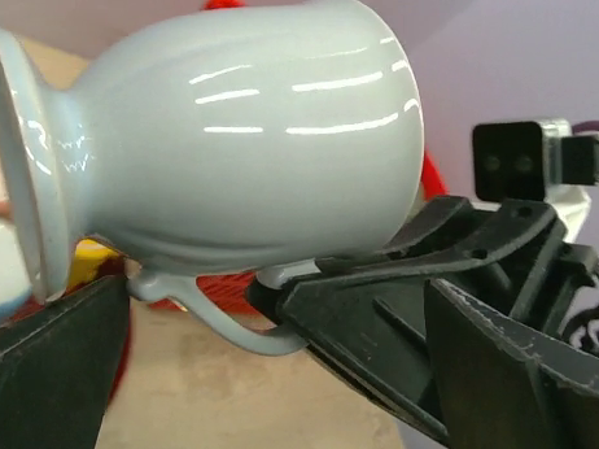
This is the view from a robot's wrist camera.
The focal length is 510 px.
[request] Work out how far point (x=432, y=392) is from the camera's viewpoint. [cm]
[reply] 17.9 cm from the camera.
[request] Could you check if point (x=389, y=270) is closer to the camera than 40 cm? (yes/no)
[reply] Yes.
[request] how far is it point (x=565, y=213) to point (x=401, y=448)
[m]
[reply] About 0.686 m, straight-line.
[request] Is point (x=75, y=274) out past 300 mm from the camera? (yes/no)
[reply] Yes.
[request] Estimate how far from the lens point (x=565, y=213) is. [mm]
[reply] The depth is 228 mm.
